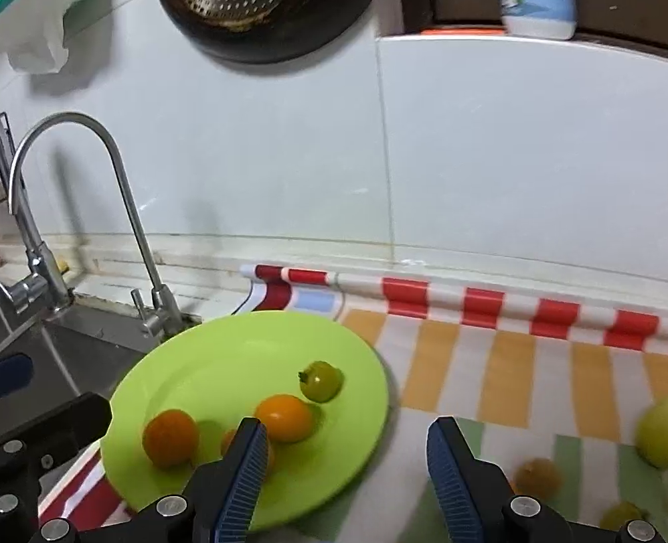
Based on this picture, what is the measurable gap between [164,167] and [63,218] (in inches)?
11.69

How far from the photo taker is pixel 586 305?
0.297 meters

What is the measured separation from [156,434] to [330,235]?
0.799 feet

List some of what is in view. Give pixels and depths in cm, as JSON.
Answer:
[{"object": "lime green plate", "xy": [354, 392], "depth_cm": 28.4}, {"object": "small green tomato", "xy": [321, 379], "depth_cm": 28.2}]

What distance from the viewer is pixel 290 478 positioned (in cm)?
22.9

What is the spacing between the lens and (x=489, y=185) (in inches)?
12.39

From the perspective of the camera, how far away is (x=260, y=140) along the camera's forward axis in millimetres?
379

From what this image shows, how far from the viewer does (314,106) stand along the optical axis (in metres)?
0.341

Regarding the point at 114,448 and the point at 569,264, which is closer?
the point at 114,448

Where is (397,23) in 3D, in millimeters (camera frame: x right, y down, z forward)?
(53, -222, 316)

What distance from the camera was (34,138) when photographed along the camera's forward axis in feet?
0.792

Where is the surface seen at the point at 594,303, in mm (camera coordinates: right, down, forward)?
(218, 22, 297)

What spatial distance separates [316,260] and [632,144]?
0.308 meters

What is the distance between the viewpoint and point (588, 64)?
0.767 ft

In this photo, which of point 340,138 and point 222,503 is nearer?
point 222,503

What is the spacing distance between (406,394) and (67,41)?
0.583 meters

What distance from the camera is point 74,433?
11.6 cm

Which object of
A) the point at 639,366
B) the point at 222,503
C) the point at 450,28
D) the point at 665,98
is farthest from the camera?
the point at 450,28
